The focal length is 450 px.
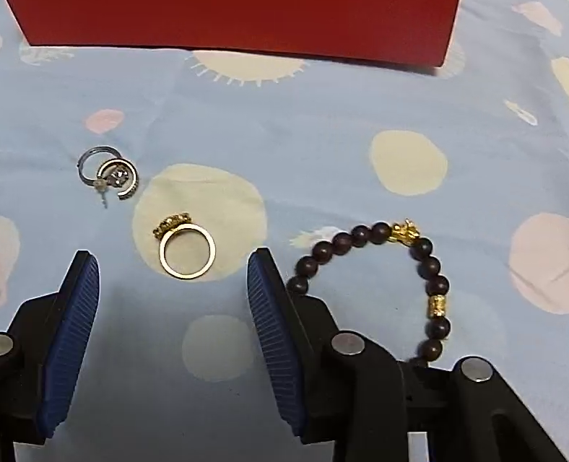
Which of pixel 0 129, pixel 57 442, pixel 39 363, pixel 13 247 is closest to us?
pixel 39 363

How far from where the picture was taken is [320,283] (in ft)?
0.522

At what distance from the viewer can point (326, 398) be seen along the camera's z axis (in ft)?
0.261

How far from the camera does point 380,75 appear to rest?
20.8 centimetres

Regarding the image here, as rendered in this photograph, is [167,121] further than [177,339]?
Yes

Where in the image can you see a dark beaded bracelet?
(402, 275)

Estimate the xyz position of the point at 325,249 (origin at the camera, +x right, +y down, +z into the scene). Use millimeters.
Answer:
(15, 7, 161)

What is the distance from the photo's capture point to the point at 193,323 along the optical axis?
0.150 m

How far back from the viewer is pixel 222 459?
0.423 feet

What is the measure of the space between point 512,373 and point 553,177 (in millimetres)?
92

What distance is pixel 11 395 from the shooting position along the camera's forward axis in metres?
0.065

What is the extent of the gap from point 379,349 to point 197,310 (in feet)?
0.267

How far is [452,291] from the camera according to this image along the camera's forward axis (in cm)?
15.8

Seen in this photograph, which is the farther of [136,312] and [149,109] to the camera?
[149,109]

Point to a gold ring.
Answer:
(187, 250)

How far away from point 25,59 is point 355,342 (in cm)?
23.7

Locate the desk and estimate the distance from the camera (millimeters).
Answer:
(315,123), 193 millimeters

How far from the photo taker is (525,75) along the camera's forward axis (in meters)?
0.211

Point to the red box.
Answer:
[229, 8]

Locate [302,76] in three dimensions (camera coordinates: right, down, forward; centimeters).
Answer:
(1.0, -7.4, 20.7)

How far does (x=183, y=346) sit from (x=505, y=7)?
0.273 meters
